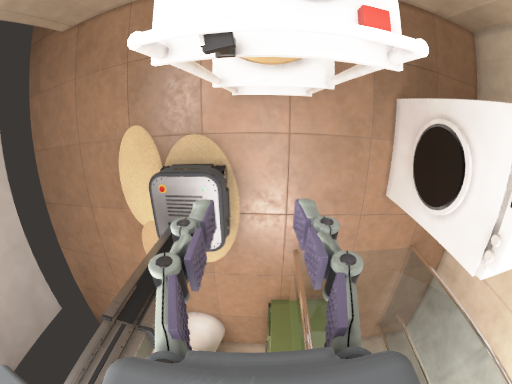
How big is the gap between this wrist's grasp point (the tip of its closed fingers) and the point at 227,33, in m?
0.230

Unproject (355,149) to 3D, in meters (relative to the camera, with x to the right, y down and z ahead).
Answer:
(0.587, -0.251, 1.251)

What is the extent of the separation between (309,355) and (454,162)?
100.6 centimetres

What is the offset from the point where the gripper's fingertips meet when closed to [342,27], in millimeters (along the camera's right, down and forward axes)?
(100, -212, 66)

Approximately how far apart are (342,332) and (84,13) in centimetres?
192.5

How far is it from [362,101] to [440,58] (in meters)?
0.727

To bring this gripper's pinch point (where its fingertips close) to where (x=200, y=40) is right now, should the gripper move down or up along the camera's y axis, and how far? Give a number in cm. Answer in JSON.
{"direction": "up", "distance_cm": 20.3}

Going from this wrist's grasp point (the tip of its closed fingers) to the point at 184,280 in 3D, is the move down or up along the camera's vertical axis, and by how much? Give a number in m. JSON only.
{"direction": "down", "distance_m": 0.018}

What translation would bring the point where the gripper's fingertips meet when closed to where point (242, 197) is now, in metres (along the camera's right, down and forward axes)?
(-0.082, 0.012, 1.256)

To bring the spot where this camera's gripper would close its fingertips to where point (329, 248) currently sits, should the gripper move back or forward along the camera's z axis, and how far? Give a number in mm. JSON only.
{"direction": "back", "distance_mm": 35}

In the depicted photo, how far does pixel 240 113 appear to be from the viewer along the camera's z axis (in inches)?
48.15

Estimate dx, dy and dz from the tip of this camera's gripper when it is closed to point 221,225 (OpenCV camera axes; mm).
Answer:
(-181, 155, 1050)

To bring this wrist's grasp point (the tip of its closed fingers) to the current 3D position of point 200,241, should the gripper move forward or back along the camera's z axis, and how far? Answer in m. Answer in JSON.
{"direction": "back", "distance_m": 0.026}

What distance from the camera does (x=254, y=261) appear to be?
1.557 m

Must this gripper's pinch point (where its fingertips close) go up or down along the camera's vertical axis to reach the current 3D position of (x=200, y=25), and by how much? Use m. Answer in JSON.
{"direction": "up", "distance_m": 0.215}

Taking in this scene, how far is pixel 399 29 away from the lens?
26.3 cm

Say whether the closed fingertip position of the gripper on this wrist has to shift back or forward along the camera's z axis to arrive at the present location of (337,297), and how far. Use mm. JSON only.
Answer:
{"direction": "back", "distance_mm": 64}

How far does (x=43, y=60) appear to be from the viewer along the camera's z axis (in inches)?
42.63

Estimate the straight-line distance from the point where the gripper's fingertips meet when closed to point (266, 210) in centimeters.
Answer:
128.2

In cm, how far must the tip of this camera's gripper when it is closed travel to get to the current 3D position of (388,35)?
27.3
